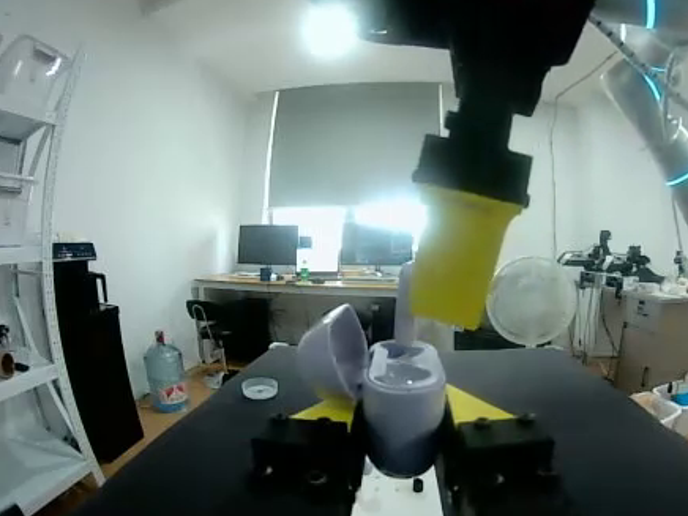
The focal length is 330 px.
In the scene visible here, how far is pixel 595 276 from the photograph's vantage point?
70.22 inches

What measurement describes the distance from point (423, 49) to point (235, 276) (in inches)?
89.46

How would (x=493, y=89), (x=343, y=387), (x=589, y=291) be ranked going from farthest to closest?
(x=589, y=291) → (x=343, y=387) → (x=493, y=89)

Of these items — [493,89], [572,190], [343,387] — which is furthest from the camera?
[572,190]

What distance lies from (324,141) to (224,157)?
0.90m

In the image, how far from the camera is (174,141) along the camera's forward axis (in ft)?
6.88

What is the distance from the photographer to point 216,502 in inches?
9.27

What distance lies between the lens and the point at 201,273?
2464mm

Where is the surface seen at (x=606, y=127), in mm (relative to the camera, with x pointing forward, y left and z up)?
(2207, -2390, 1276)

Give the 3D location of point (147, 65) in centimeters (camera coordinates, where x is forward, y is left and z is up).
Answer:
(167.8, 139.3, 126.8)

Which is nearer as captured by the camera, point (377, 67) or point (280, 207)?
point (377, 67)

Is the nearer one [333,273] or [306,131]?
[333,273]

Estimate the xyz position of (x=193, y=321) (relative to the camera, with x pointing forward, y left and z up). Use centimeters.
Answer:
(234.5, 117.5, -46.9)

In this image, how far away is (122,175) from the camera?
1670mm

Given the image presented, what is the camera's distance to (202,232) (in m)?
2.48

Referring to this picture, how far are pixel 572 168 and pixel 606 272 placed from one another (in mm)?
1319

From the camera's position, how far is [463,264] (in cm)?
7.6

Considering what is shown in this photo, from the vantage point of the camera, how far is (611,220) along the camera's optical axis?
222.1 centimetres

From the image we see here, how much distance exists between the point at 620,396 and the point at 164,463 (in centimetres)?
65.0

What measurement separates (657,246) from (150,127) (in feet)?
13.69

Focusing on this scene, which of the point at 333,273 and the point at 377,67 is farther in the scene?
the point at 377,67

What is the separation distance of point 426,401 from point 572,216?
3.14 m

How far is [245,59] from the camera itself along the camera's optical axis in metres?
2.34
